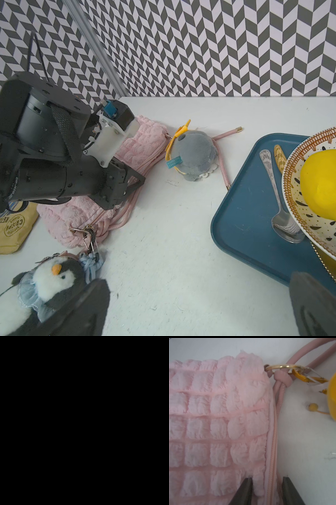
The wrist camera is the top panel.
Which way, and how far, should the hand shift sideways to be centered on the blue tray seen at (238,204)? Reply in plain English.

With respect to the gripper tips, the lateral displacement of the blue tray seen at (238,204) is 8.3 centimeters to the right.

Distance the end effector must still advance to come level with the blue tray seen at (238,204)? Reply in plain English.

For the fingertips to be even with the blue tray seen at (238,204), the arm must advance 17.1 centimeters.

